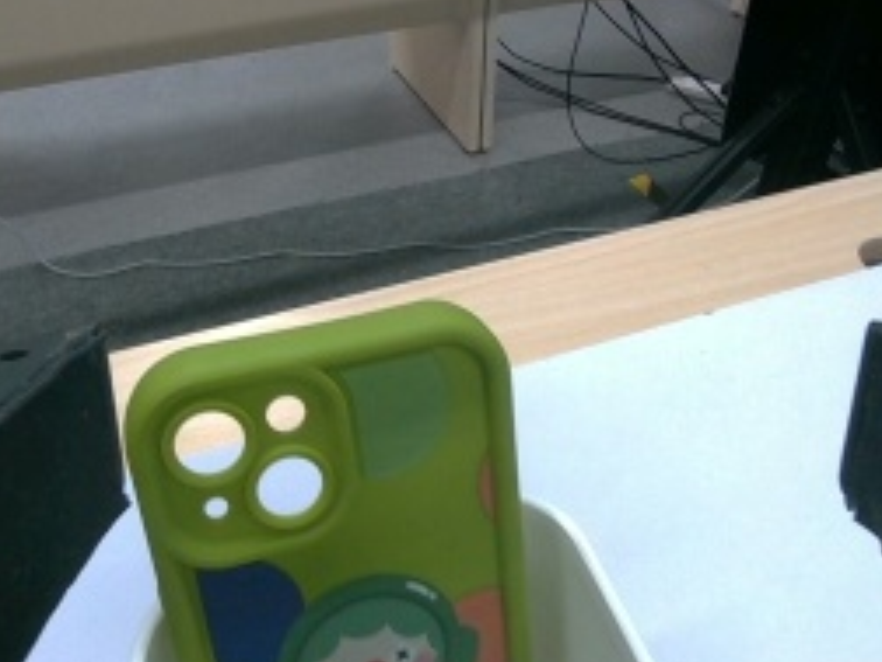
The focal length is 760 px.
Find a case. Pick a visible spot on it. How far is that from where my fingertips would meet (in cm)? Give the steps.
Where the fingertips would meet: at (487, 338), depth ≈ 11.2 cm
Case: at (355, 520), depth ≈ 15.4 cm
Forward = object depth − fingertip depth = 15.4 − 11.2 = 4.2 cm
Right of the fingertips ≈ -2.3 cm
Down from the fingertips ≈ 3.9 cm
Total distance = √(forward² + right² + down²) = √(4.2² + (-2.3)² + 3.9²) = 6.2 cm
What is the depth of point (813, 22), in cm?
130.8
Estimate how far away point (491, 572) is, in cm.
16.7
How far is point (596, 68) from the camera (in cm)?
209.3
